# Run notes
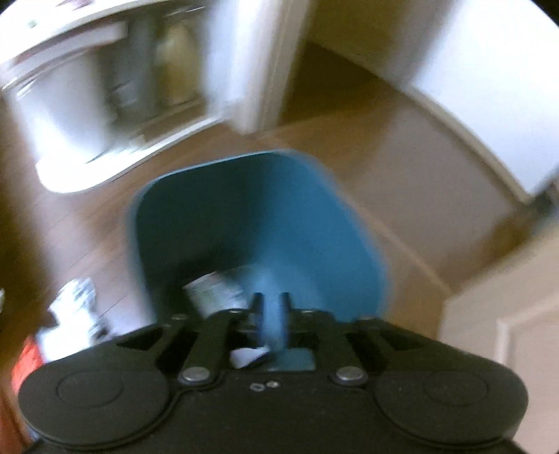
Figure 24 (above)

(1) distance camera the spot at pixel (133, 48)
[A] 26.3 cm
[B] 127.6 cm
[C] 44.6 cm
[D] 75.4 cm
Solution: [C] 44.6 cm
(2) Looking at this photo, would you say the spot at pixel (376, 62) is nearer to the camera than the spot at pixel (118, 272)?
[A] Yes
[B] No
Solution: [B] No
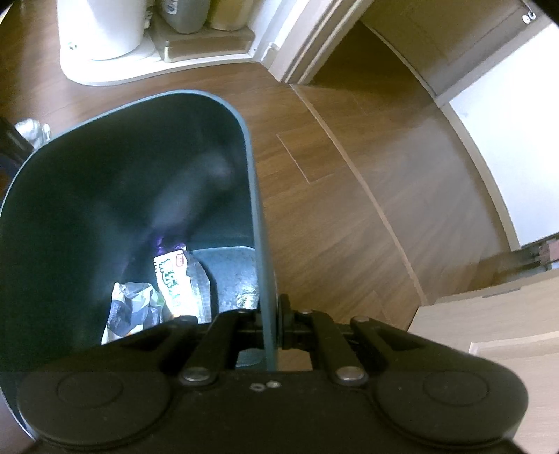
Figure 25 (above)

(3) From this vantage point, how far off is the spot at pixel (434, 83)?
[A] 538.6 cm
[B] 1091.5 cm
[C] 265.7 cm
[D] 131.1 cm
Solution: [D] 131.1 cm
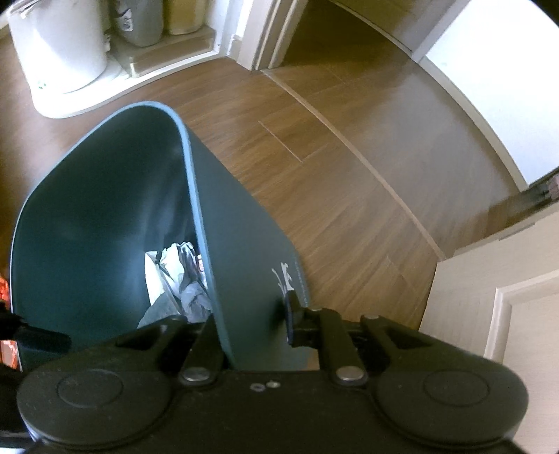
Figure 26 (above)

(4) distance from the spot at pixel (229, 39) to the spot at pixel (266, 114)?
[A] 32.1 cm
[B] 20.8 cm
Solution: [A] 32.1 cm
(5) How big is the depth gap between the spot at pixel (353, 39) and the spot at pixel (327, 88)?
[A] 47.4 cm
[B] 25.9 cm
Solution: [B] 25.9 cm
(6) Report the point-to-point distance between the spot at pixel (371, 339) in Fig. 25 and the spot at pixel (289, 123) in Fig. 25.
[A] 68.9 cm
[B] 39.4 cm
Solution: [A] 68.9 cm
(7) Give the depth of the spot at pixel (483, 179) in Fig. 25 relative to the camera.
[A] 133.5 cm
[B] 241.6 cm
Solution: [A] 133.5 cm
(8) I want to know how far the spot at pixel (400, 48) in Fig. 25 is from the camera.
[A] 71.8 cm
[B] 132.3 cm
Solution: [B] 132.3 cm
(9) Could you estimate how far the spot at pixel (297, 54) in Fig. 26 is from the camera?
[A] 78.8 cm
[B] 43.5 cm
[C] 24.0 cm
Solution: [A] 78.8 cm
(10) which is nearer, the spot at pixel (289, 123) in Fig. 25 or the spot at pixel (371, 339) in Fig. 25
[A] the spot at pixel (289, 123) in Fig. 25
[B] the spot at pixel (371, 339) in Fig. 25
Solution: [B] the spot at pixel (371, 339) in Fig. 25
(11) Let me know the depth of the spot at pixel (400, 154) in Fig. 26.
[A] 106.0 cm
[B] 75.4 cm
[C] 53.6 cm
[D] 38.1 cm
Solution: [B] 75.4 cm
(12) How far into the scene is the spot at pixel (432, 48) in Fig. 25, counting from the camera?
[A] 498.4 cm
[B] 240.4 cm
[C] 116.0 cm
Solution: [C] 116.0 cm
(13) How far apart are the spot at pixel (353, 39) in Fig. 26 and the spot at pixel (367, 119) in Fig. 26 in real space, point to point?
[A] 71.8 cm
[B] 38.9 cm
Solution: [A] 71.8 cm
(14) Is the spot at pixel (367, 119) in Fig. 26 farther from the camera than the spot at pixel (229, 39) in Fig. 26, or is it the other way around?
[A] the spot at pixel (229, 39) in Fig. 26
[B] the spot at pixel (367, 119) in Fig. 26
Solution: [B] the spot at pixel (367, 119) in Fig. 26
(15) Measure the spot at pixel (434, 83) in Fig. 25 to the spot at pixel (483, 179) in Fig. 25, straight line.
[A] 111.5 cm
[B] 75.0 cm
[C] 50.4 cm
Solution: [B] 75.0 cm
